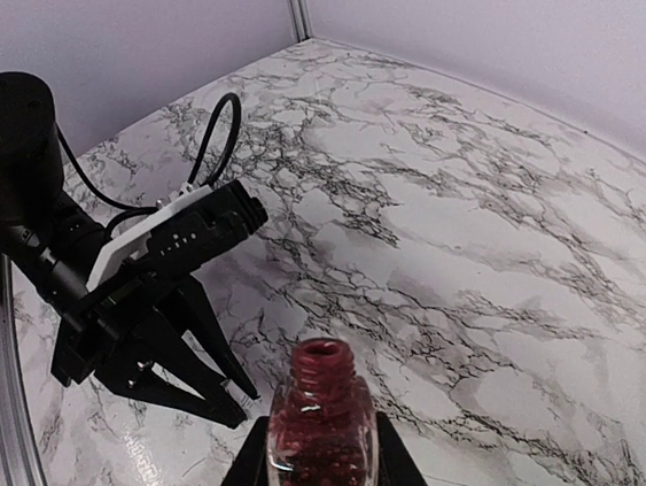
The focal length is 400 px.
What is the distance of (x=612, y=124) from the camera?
0.421 m

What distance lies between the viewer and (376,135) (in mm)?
487

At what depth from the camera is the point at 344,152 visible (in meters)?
0.472

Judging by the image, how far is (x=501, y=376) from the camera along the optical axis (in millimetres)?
260

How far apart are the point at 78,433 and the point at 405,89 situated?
1.967ft

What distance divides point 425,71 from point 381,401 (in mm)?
533

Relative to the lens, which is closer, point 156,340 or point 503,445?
point 156,340

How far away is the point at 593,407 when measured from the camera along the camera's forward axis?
225 millimetres

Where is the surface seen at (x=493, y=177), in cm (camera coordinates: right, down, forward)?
(18.7, -7.0, 40.2)

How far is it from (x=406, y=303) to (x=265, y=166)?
25.8cm

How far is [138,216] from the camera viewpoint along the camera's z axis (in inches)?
17.90

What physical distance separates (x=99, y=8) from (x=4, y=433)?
2.207 feet

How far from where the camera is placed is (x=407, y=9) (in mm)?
590

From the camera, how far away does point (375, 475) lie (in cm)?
6.8

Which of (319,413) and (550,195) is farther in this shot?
(550,195)

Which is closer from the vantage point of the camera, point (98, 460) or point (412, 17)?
point (98, 460)

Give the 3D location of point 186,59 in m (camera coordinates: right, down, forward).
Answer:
(-0.275, -0.370, 0.709)

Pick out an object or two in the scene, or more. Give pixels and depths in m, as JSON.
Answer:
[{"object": "open red glitter polish bottle", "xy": [321, 431], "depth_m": 0.069}]
